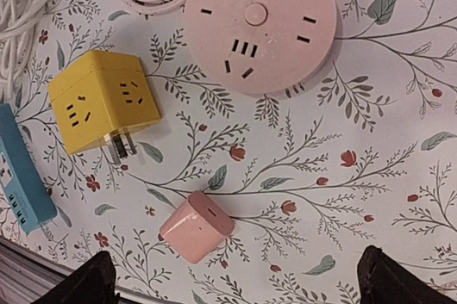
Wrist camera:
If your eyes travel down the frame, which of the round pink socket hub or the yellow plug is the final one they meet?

the yellow plug

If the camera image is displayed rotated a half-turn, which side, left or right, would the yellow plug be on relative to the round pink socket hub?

right

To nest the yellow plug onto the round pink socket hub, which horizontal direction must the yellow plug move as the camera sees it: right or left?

right

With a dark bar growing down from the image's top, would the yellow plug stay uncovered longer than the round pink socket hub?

yes

